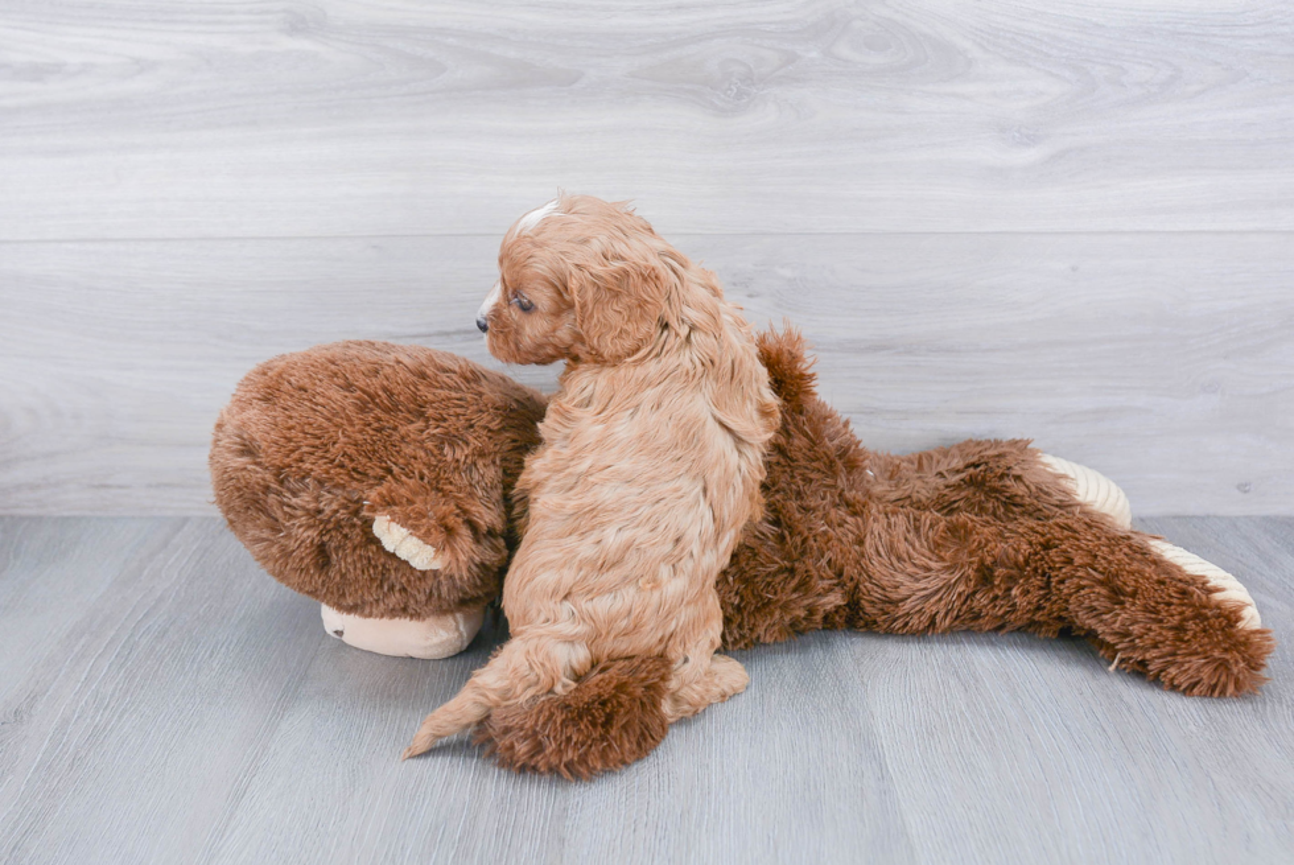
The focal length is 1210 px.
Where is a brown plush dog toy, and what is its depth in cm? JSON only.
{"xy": [820, 539], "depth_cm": 78.7}
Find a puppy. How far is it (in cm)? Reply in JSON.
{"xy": [622, 460], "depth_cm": 66.5}
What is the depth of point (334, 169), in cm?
86.0
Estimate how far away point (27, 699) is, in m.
0.74
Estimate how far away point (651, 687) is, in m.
0.67
